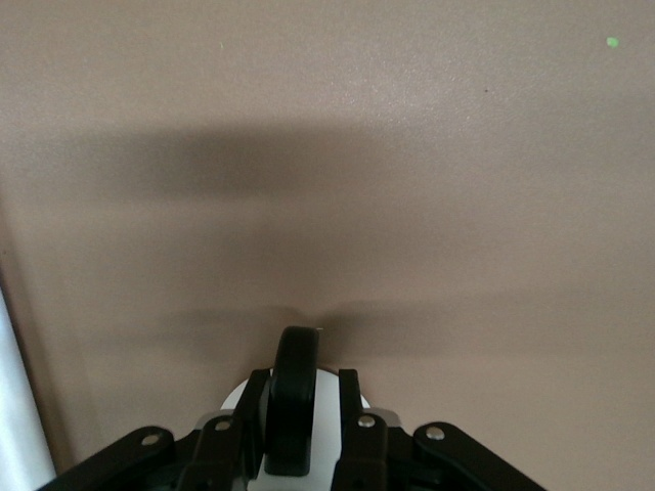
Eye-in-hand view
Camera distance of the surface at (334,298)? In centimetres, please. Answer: 19.7 cm.
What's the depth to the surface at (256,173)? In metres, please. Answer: 0.181 m.
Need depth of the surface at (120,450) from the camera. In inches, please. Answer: 4.1 in.
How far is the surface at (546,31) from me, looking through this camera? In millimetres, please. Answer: 161 mm.
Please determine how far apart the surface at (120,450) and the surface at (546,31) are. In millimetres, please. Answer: 211 mm.
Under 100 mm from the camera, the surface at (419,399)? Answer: No.
